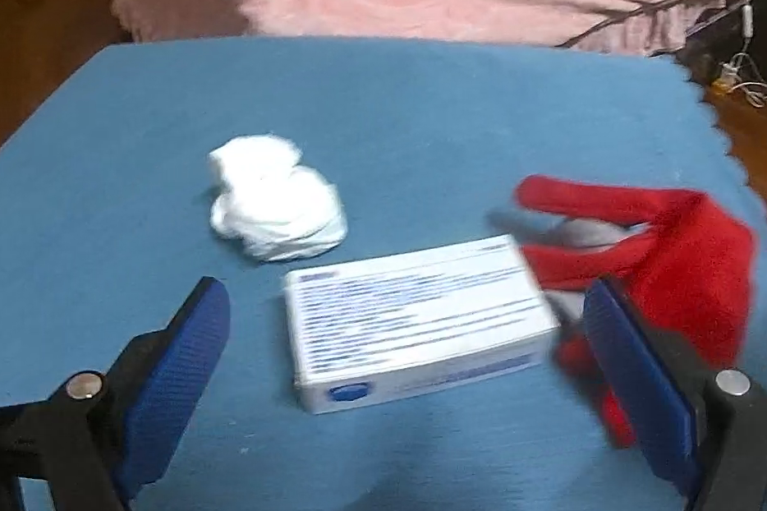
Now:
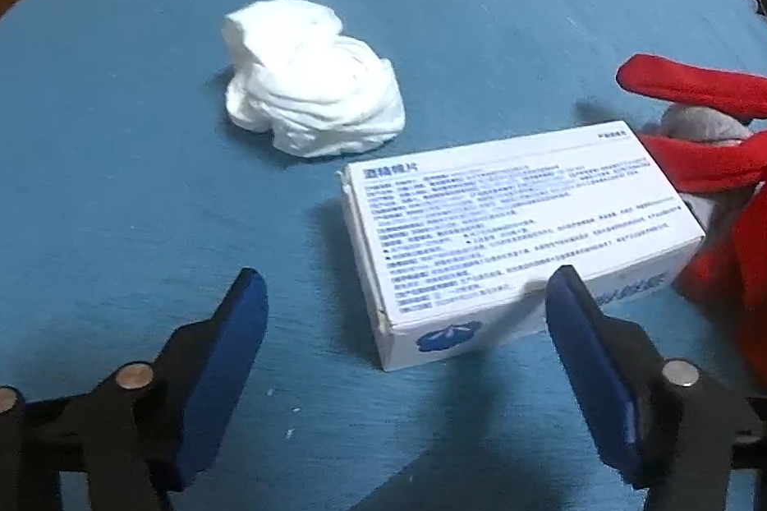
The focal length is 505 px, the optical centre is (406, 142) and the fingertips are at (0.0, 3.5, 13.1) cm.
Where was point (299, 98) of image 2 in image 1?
[259, 220]
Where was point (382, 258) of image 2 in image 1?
[303, 337]
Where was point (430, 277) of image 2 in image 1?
[334, 351]
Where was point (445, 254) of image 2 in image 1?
[347, 336]
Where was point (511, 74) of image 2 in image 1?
[440, 186]
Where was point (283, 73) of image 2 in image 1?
[248, 201]
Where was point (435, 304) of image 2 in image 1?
[335, 369]
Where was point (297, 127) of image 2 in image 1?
[258, 241]
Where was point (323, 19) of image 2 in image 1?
[284, 152]
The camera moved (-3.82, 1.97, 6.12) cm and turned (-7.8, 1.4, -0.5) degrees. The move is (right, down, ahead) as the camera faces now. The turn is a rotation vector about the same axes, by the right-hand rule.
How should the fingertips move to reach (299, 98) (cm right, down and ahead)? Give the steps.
Same point in image 1: (259, 220)
Lens distortion: too large to triangulate
Depth by eye ≈ 16.7 cm
Right of the camera = (x - centre x) * depth / focal length = (299 - 406) * 16.7 / 505 = -3.5 cm
Down from the camera = (y - centre y) * depth / focal length = (98 - 142) * 16.7 / 505 = -1.5 cm
From the fingertips = (right, down, depth) - fingertips = (-3.5, -1.5, 16.7) - (0.0, 3.5, 13.1) = (-3.5, -5.0, 3.6) cm
If I closed now, would that point be between the fingertips? no
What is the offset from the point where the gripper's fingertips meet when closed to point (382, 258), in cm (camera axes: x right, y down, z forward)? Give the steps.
Same point in image 1: (303, 337)
Lens distortion: too large to triangulate
Depth by eye ≈ 12.7 cm
Right of the camera = (x - centre x) * depth / focal length = (382 - 406) * 12.7 / 505 = -0.6 cm
Down from the camera = (y - centre y) * depth / focal length = (258 - 142) * 12.7 / 505 = 2.9 cm
From the fingertips = (right, down, depth) - fingertips = (-0.6, 2.9, 12.7) - (0.0, 3.5, 13.1) = (-0.6, -0.6, -0.4) cm
If I closed now, would that point be between the fingertips? yes
